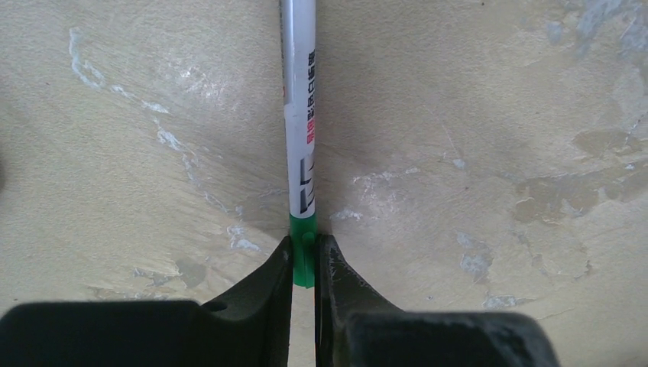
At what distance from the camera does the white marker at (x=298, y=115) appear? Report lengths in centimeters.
approx. 10.6 cm
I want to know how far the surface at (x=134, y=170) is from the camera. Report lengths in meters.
approx. 0.129 m
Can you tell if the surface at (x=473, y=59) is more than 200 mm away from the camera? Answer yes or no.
no
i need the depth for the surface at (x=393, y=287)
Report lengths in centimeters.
approx. 17.0 cm
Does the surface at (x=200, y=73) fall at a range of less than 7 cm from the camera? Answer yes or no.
no
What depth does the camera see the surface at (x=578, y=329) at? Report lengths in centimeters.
approx. 19.5 cm
